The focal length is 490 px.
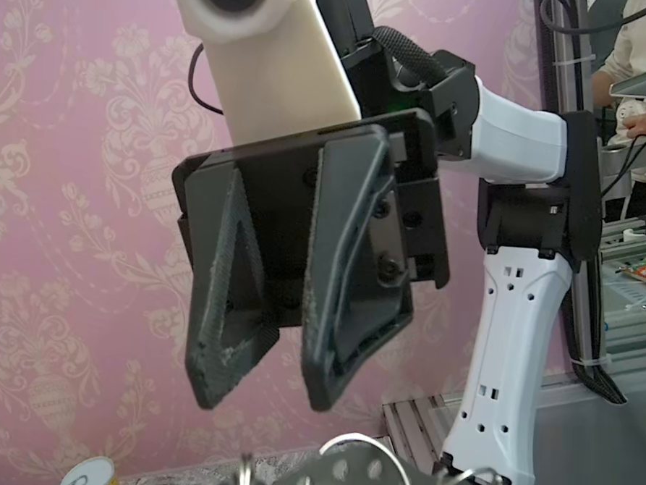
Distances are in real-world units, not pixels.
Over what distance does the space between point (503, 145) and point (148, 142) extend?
463mm

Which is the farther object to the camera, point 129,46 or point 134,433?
point 134,433

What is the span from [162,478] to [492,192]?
59.2 centimetres

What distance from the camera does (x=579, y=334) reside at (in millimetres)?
751

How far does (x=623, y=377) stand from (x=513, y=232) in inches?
16.75

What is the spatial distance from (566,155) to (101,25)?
0.562 meters

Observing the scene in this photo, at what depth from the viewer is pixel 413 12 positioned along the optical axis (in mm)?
644

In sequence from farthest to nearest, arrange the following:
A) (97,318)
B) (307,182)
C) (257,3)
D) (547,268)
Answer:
(97,318), (547,268), (307,182), (257,3)

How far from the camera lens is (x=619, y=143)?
682mm

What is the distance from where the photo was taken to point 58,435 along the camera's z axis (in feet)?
2.510

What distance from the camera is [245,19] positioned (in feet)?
0.500

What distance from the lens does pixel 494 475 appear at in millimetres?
427

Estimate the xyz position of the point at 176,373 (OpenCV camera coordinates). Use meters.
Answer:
(-0.238, 0.194, 0.755)

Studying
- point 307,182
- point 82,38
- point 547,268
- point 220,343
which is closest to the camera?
point 220,343

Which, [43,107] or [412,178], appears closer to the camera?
[412,178]

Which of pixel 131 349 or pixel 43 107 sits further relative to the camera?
pixel 131 349

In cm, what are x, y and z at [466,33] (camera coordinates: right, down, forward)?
(17.7, -25.1, 65.8)

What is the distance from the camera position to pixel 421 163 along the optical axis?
0.194 meters

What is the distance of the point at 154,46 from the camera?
622 millimetres

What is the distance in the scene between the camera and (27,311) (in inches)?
27.67

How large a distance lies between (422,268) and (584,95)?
55.6 centimetres

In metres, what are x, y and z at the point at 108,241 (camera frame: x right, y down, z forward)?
(-0.324, -0.002, 0.687)

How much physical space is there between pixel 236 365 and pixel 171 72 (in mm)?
583
